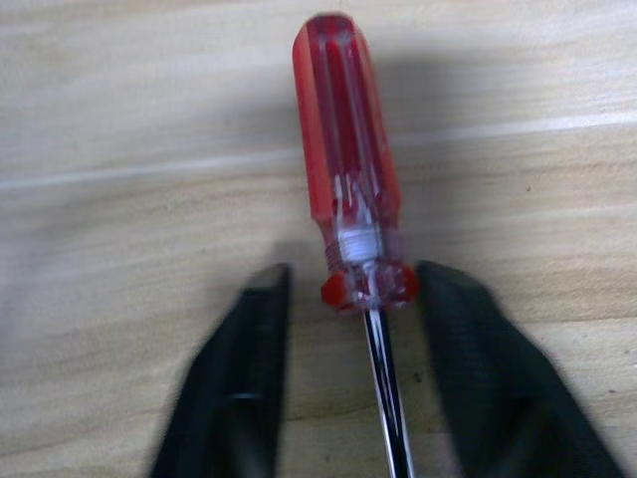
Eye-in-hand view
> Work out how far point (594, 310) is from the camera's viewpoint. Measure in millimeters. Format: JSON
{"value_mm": 102}
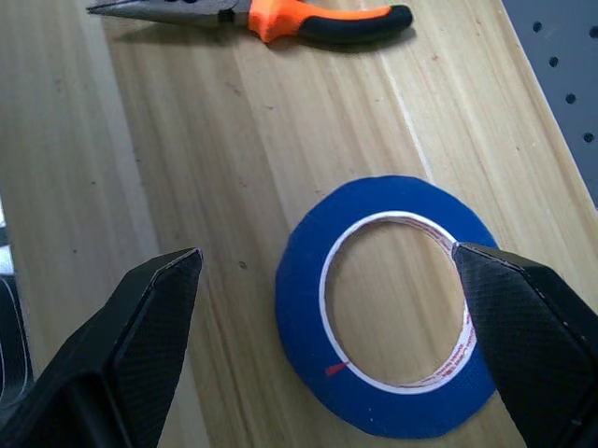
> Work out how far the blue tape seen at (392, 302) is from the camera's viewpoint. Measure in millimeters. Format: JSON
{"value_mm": 178}
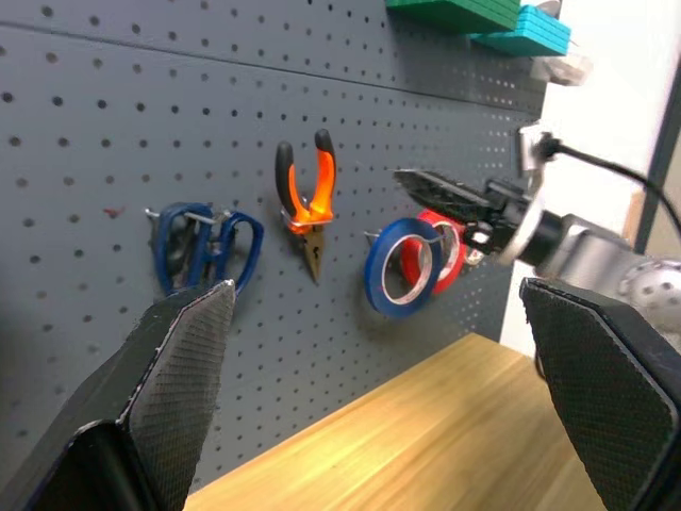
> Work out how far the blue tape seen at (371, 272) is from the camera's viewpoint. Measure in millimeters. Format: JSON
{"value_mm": 434}
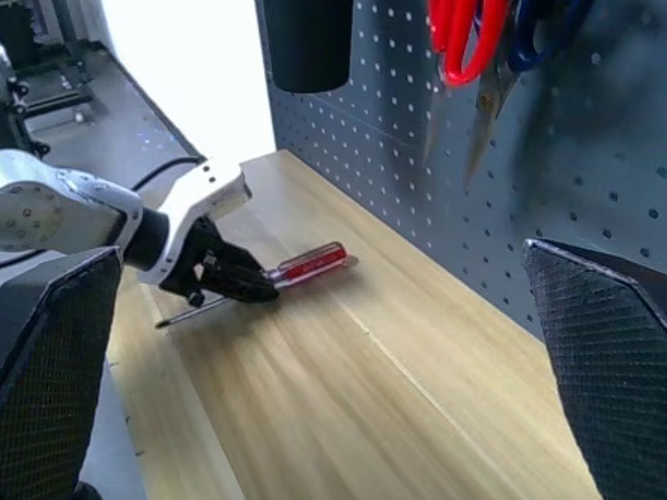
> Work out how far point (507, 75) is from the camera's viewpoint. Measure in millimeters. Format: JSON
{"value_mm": 355}
